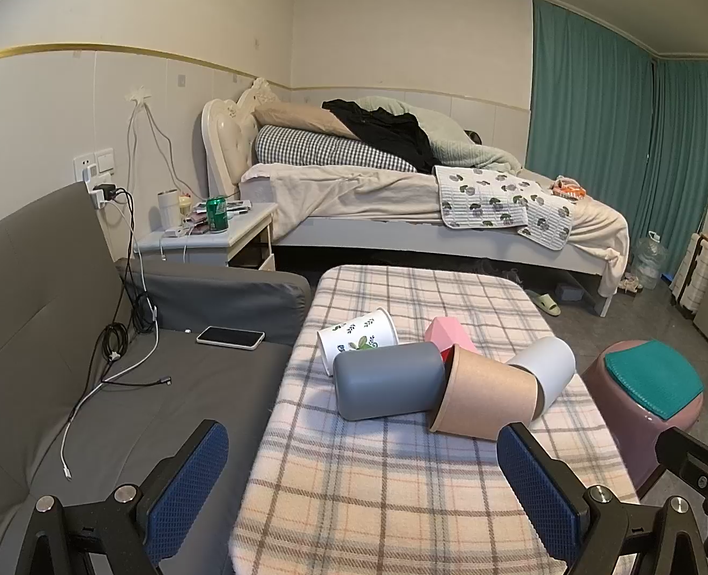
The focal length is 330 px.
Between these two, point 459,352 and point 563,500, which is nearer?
point 563,500

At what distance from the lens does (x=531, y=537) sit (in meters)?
0.186

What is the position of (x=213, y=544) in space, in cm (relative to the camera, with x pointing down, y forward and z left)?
(34.6, 32.3, 20.1)

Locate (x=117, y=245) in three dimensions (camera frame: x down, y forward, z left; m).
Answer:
(-0.164, 0.867, 0.762)

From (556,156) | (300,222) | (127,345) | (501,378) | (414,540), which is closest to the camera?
(414,540)

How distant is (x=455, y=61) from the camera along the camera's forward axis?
2.241 meters

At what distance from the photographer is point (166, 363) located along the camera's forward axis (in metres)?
0.662

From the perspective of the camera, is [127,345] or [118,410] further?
[127,345]

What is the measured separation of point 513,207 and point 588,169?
85.05 inches

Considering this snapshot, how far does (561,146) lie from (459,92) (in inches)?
42.62

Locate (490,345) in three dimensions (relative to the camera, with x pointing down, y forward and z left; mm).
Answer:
(78, 435, -194)

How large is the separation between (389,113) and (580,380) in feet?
5.500

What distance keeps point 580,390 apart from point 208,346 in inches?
29.65

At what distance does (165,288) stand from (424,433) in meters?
0.731

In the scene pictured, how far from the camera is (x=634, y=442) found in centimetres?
35.7

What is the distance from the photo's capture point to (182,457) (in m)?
0.076

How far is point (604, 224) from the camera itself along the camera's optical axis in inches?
50.03

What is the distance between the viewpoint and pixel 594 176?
251.2 cm

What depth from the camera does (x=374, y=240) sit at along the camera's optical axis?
1.443 m

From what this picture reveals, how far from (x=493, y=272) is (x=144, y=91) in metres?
1.813

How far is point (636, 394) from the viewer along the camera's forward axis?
382 millimetres

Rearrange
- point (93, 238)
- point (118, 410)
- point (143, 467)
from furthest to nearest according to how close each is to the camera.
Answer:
point (93, 238)
point (118, 410)
point (143, 467)

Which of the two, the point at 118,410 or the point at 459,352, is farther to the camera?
the point at 118,410
